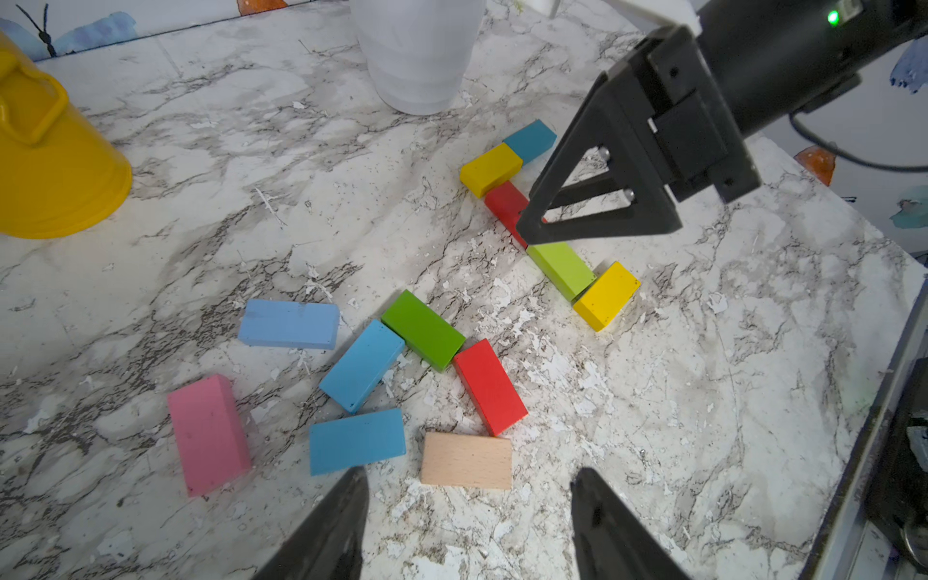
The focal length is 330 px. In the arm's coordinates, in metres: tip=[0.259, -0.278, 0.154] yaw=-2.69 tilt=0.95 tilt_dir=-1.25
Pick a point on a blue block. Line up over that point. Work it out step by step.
Blue block: at (359, 440)
Where the gripper would land: (432, 476)
Error right in the image ~ -0.048 m
Error up in the image ~ 0.020 m
Image right, in the arm's axes = (cos(yaw), sin(yaw)) = (cos(-2.69), sin(-2.69)) = (-0.900, -0.436)
Image up, in the arm's axes = (-sin(yaw), cos(yaw)) = (0.436, -0.900)
Move = error right * image right + error up * image up = -0.048 * (-0.900, -0.436) + 0.020 * (0.436, -0.900) = (0.052, 0.003) m
Goal = tip + move = (0.259, -0.278) + (0.052, 0.003) = (0.311, -0.275) m
Length of the move = sqrt(0.052**2 + 0.003**2) = 0.052 m
Lined up to begin with (within 0.02 m)? 0.052 >= 0.02, so no
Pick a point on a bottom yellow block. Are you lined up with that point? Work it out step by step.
Bottom yellow block: at (601, 303)
Where the gripper would land: (432, 476)
Error right in the image ~ 0.139 m
Error up in the image ~ 0.123 m
Image right, in the arm's axes = (cos(yaw), sin(yaw)) = (cos(-2.69), sin(-2.69)) = (-0.900, -0.436)
Image up, in the arm's axes = (-sin(yaw), cos(yaw)) = (0.436, -0.900)
Move = error right * image right + error up * image up = 0.139 * (-0.900, -0.436) + 0.123 * (0.436, -0.900) = (-0.071, -0.171) m
Goal = tip + move = (0.259, -0.278) + (-0.071, -0.171) = (0.188, -0.449) m
Length of the move = sqrt((-0.071)**2 + (-0.171)**2) = 0.185 m
Lined up (within 0.02 m)? 0.185 >= 0.02, so no
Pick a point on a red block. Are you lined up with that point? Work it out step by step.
Red block: at (487, 383)
Where the gripper would land: (432, 476)
Error right in the image ~ 0.037 m
Error up in the image ~ 0.055 m
Image right, in the arm's axes = (cos(yaw), sin(yaw)) = (cos(-2.69), sin(-2.69)) = (-0.900, -0.436)
Image up, in the arm's axes = (-sin(yaw), cos(yaw)) = (0.436, -0.900)
Move = error right * image right + error up * image up = 0.037 * (-0.900, -0.436) + 0.055 * (0.436, -0.900) = (-0.009, -0.066) m
Goal = tip + move = (0.259, -0.278) + (-0.009, -0.066) = (0.250, -0.344) m
Length of the move = sqrt((-0.009)**2 + (-0.066)**2) = 0.067 m
Lined up (within 0.02 m)? 0.067 >= 0.02, so no
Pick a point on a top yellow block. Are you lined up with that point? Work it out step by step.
Top yellow block: at (487, 172)
Where the gripper would land: (432, 476)
Error right in the image ~ 0.041 m
Error up in the image ~ 0.246 m
Image right, in the arm's axes = (cos(yaw), sin(yaw)) = (cos(-2.69), sin(-2.69)) = (-0.900, -0.436)
Image up, in the arm's axes = (-sin(yaw), cos(yaw)) = (0.436, -0.900)
Move = error right * image right + error up * image up = 0.041 * (-0.900, -0.436) + 0.246 * (0.436, -0.900) = (0.070, -0.239) m
Goal = tip + move = (0.259, -0.278) + (0.070, -0.239) = (0.329, -0.517) m
Length of the move = sqrt(0.070**2 + (-0.239)**2) = 0.249 m
Lined up (within 0.02 m)? 0.249 >= 0.02, so no
